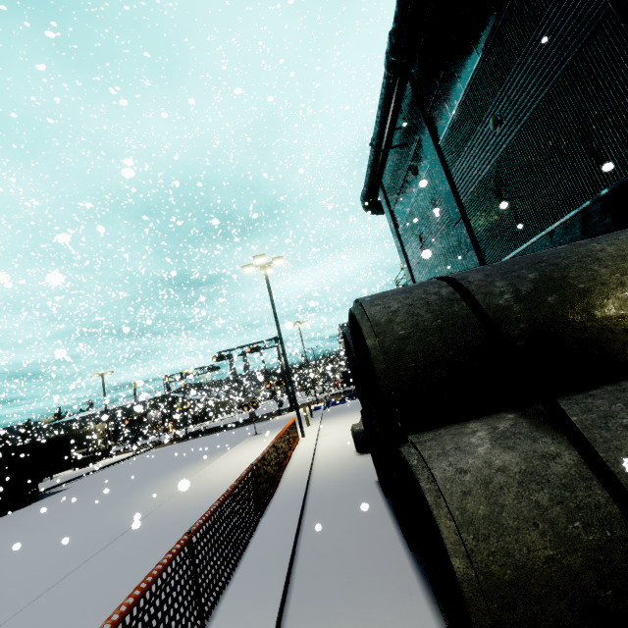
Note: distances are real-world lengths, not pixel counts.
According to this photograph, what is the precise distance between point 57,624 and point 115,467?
2794 centimetres

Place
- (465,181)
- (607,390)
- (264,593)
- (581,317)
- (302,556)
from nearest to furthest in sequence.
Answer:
(607,390), (581,317), (264,593), (302,556), (465,181)

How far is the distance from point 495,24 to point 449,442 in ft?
38.4

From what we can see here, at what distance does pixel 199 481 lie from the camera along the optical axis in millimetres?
12305

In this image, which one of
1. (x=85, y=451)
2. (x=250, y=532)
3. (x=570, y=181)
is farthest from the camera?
(x=85, y=451)

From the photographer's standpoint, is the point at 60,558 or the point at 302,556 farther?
the point at 60,558

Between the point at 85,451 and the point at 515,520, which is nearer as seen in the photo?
the point at 515,520

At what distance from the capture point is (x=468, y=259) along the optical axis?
12977mm

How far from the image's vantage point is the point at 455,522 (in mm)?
2312

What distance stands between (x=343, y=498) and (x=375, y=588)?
129 inches

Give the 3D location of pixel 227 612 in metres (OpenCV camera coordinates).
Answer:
(-1.13, 3.89, 4.09)

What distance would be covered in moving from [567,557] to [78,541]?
1278 cm

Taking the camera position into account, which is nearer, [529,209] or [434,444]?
[434,444]

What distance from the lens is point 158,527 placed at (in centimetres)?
813

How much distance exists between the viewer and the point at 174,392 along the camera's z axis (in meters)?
73.1

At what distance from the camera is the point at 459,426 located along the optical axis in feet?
10.4

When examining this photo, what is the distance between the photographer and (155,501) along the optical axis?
11984 mm

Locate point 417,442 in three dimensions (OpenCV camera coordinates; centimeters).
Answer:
(101, 125, 306)

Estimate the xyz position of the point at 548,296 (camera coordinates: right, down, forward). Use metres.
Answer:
(2.64, -0.19, 3.54)

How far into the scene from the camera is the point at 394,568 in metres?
4.36

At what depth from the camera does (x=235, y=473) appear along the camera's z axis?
1209 centimetres

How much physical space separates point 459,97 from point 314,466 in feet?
46.3

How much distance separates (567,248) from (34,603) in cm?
1052
